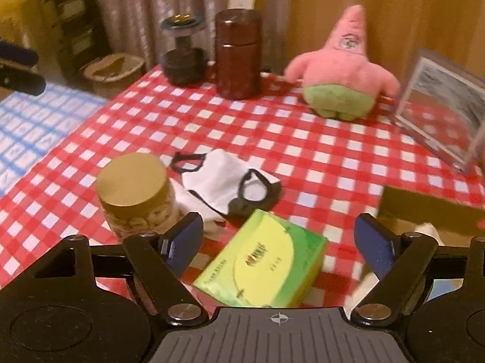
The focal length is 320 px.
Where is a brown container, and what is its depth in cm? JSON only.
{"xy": [237, 28], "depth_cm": 64.8}
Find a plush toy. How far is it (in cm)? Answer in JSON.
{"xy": [343, 84], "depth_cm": 62.3}
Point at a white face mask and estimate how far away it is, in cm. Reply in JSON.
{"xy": [223, 180], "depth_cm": 51.3}
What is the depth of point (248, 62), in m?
0.698
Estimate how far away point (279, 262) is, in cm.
32.4
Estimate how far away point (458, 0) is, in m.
0.572
